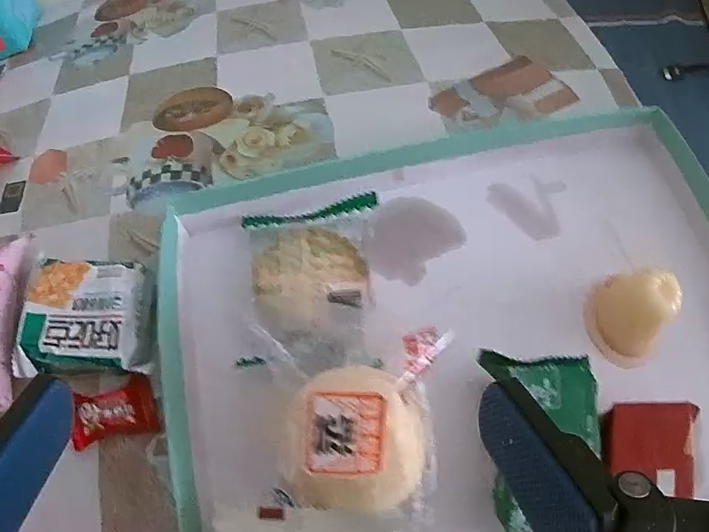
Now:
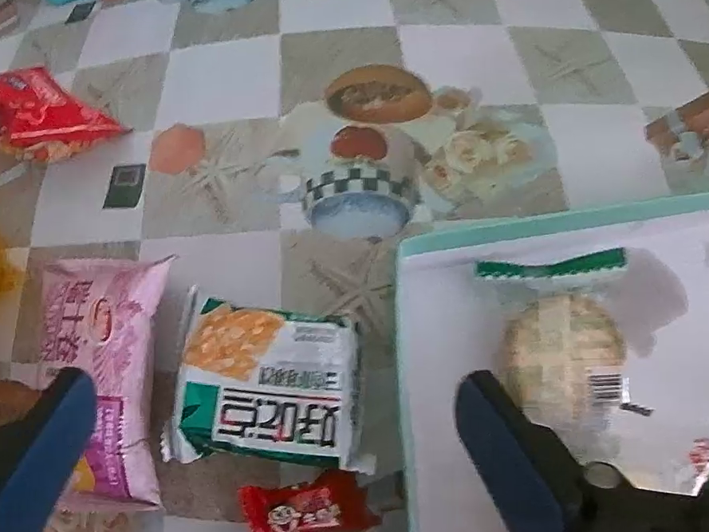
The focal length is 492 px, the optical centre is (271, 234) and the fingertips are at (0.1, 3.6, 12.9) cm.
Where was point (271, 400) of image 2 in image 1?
[79, 320]
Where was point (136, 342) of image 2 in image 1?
out of view
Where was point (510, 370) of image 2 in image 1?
[256, 290]
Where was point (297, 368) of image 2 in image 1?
[96, 296]
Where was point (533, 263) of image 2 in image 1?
[292, 214]
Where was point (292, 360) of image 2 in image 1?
[93, 291]
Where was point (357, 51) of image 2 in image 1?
[183, 79]
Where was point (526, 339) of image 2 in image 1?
[268, 264]
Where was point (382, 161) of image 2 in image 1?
[187, 157]
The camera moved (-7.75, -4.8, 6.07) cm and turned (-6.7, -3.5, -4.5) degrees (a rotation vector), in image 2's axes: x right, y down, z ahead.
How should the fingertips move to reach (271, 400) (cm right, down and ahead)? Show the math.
Match in image 1: (79, 320)
Lens distortion: too large to triangulate
Estimated depth ≈ 15.9 cm
Right of the camera ≈ 0.0 cm
Down from the camera ≈ 5.6 cm
Offset = (right, down, depth) - fingertips = (0.0, 5.6, 15.9) - (0.1, 3.6, 12.9) = (-0.1, 2.0, 3.0) cm
Would the fingertips close on that exact spot? no
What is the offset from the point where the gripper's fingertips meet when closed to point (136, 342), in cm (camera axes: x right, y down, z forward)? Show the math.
Match in image 1: out of view, so can't triangulate
Estimated depth ≈ 17.2 cm
Right of the camera ≈ -4.9 cm
Down from the camera ≈ 4.0 cm
Offset = (right, down, depth) - fingertips = (-4.9, 4.0, 17.2) - (0.1, 3.6, 12.9) = (-5.0, 0.4, 4.3) cm
Would the fingertips close on that exact spot? no
